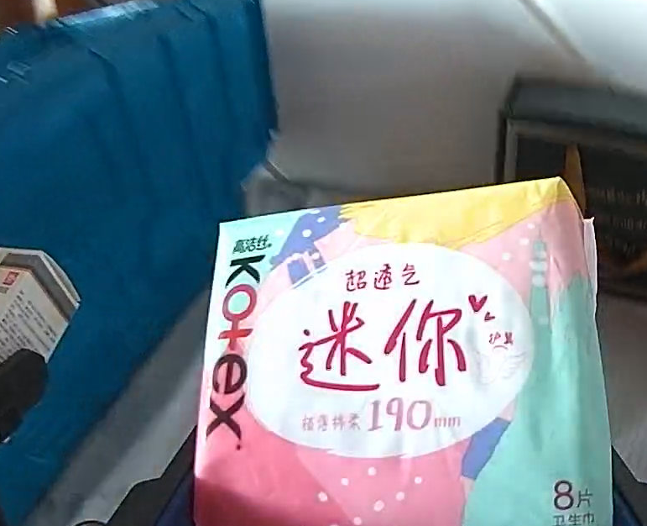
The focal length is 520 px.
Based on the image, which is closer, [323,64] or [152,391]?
[152,391]

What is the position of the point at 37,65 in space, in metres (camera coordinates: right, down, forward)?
(-0.192, -0.130, 0.285)

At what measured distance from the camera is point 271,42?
0.617 m

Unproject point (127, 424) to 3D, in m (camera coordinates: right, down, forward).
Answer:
(-0.181, 0.142, 0.427)

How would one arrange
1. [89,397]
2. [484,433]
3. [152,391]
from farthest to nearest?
[152,391], [89,397], [484,433]

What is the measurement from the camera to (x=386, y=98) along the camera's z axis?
1.954ft

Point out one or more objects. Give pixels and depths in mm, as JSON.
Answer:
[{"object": "black gift bag", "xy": [639, 205], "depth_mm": 395}]

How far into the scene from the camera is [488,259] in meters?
0.093

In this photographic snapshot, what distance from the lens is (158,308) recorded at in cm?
42.4

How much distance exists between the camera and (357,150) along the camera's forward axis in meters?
0.656

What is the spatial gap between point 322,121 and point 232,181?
0.726 ft

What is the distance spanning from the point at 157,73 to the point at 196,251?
0.163 m

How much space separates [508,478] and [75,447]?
1.328ft

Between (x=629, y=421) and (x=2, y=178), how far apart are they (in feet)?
1.596

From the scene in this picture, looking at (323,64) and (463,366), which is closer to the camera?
(463,366)

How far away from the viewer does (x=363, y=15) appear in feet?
1.786

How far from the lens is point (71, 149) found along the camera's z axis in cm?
30.6

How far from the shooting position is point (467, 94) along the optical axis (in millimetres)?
546
